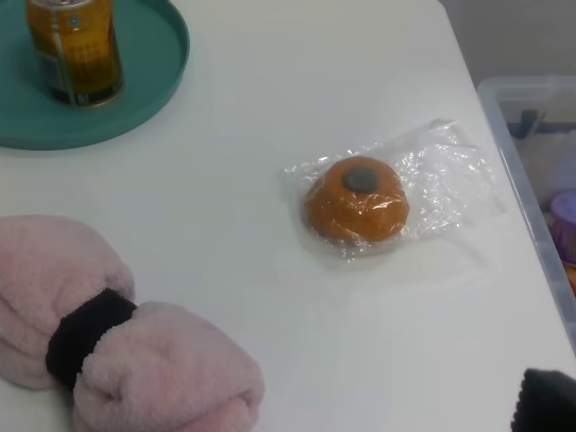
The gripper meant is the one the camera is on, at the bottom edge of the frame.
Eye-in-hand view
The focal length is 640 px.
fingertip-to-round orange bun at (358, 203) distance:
32 cm
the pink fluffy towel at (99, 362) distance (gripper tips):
20 cm
